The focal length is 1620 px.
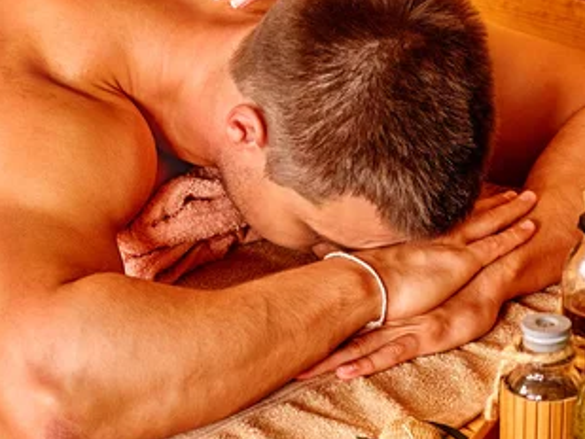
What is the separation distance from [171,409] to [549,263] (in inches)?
21.8

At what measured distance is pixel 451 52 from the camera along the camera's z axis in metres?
1.79

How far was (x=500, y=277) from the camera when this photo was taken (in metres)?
1.96

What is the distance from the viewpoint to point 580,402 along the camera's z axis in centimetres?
144

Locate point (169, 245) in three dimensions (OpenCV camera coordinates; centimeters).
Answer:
(-16, 3, 206)

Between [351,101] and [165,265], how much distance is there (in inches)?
16.3

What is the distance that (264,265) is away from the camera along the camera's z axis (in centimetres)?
213

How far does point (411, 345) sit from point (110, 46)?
552mm

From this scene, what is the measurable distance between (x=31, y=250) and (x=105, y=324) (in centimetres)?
15

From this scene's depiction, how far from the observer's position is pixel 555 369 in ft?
4.75

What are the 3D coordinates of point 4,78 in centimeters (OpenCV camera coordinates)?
(-36, -17, 200)

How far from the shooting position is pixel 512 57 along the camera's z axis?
2180 mm

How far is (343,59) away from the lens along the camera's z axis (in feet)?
5.85

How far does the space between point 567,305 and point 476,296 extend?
1.24ft

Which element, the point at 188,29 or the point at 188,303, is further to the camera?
the point at 188,29

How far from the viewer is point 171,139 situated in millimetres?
2104

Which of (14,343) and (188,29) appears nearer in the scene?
(14,343)

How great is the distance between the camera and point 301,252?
2.14m

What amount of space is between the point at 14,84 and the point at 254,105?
321mm

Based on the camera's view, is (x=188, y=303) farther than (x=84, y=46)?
No

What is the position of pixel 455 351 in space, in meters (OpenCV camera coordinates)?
(0.19, 0.16, 1.93)
